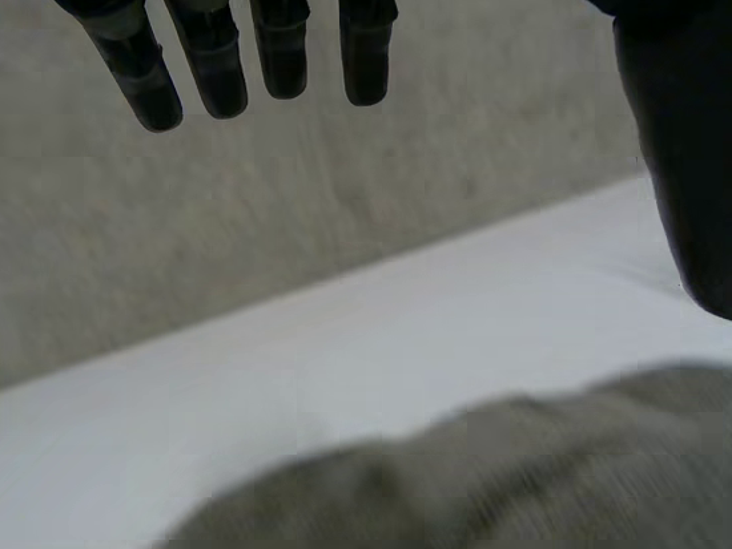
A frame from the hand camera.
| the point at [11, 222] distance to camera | 61 centimetres. |
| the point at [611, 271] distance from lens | 57 centimetres. |
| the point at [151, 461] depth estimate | 43 centimetres. |
